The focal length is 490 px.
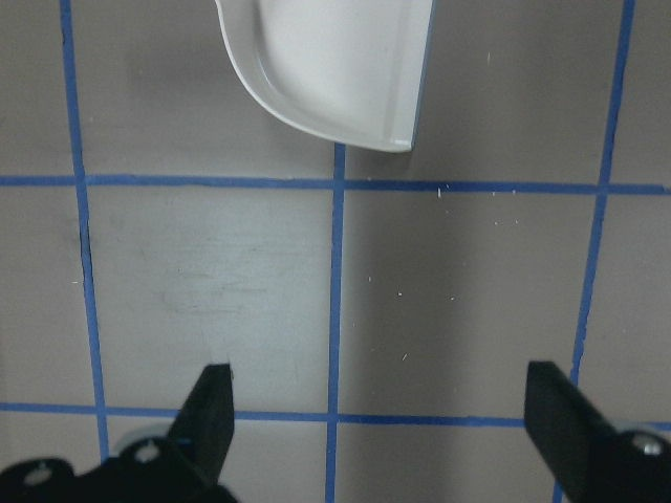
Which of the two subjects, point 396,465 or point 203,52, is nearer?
point 203,52

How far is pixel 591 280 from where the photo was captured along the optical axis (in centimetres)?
46.4

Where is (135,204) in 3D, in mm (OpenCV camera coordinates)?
(-194, -42, 456)

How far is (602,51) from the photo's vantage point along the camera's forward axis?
1.375 ft

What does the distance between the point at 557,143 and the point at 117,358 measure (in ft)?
1.535

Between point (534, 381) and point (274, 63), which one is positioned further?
point (274, 63)

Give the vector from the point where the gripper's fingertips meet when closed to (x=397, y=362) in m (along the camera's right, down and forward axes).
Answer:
(0.042, 0.072, 0.327)

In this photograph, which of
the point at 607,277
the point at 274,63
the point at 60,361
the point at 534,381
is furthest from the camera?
the point at 60,361

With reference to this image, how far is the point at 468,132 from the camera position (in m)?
0.437

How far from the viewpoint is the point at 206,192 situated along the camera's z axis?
1.484 feet

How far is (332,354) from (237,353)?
9.5 centimetres

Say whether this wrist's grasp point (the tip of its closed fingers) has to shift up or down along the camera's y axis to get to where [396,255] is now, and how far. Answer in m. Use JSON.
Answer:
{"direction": "up", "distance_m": 0.034}

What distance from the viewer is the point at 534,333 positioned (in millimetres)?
477

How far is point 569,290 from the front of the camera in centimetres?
46.7

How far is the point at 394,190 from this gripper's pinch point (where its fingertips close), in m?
0.307

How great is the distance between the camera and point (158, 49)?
16.76 inches

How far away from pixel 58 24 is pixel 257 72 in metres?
0.177

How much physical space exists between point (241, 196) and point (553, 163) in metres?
0.284

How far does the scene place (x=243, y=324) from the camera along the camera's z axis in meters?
0.481

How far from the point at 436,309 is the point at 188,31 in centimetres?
33.6

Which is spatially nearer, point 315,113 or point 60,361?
point 315,113

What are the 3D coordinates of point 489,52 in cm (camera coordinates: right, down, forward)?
(12.5, -17.0, 42.2)

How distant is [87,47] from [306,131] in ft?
0.677

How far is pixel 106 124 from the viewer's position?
440 mm

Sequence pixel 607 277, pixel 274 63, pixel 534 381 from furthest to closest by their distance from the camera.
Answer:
pixel 607 277 → pixel 274 63 → pixel 534 381

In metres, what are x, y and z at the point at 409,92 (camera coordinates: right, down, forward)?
(0.057, -0.137, 0.426)

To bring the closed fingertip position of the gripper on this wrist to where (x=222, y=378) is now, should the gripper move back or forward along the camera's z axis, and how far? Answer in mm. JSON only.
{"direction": "back", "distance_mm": 26}
